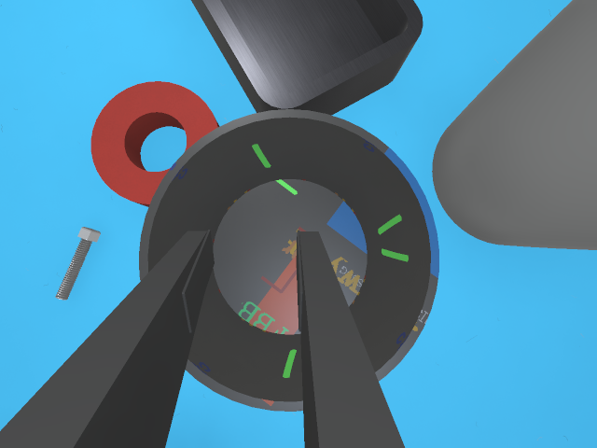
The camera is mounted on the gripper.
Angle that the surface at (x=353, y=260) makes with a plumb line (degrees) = 90 deg
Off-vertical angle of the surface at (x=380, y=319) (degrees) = 10 deg
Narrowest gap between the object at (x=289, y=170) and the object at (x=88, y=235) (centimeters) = 6 cm
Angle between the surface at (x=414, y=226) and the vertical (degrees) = 4 deg
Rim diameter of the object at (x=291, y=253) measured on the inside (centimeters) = 11 cm
